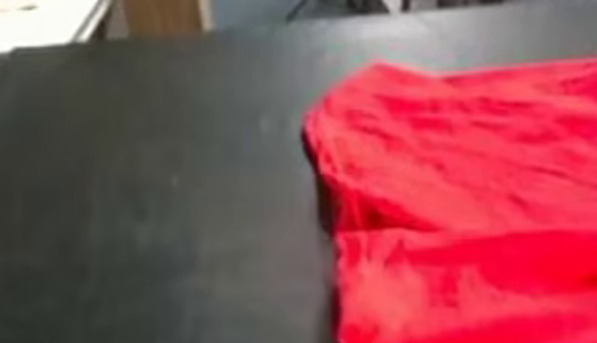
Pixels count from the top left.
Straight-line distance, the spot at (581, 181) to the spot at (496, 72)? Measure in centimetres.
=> roughly 15.7 cm
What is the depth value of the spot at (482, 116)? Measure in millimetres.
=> roughly 428 mm
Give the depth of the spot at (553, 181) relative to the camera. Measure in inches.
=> roughly 14.0 in
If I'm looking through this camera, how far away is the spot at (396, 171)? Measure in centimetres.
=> roughly 37.5 cm
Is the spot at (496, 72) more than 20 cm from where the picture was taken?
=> yes
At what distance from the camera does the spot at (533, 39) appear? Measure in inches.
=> roughly 22.6 in
